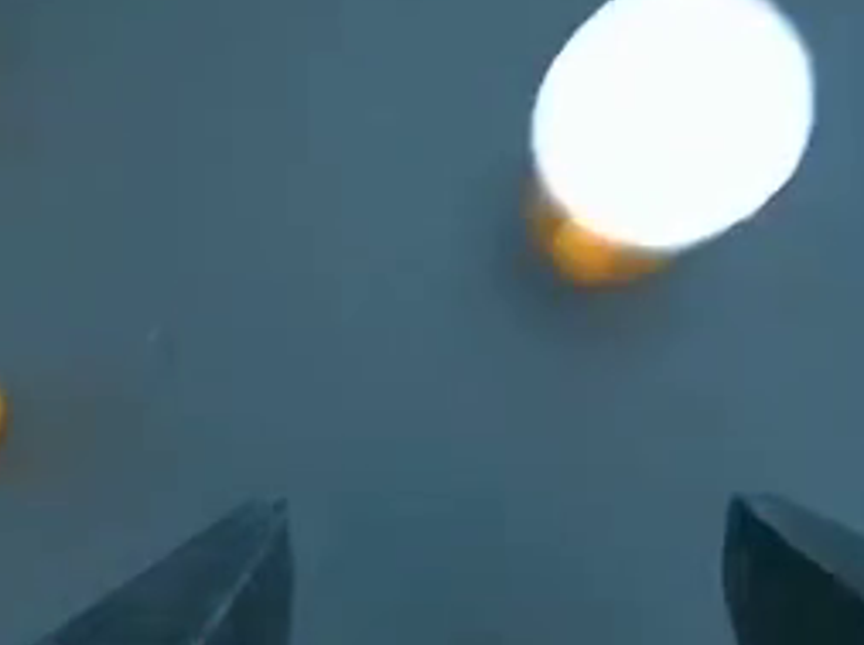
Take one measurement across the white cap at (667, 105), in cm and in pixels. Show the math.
Actual size ≈ 4.6 cm
Opposite edges: (584, 23), (763, 201)
Size in the image = √((763 - 584)² + (201 - 23)²) = 252 px
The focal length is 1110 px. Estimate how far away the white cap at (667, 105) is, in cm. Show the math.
Depth = focal length · actual size / size in the image = 1110 · 4.6 / 252 = 20.3 cm
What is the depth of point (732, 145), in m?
0.196
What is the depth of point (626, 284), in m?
0.260
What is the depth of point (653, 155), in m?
0.197
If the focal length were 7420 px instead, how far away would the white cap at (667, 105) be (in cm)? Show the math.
Depth = focal length · actual size / size in the image = 7420 · 4.6 / 252 = 135.4 cm
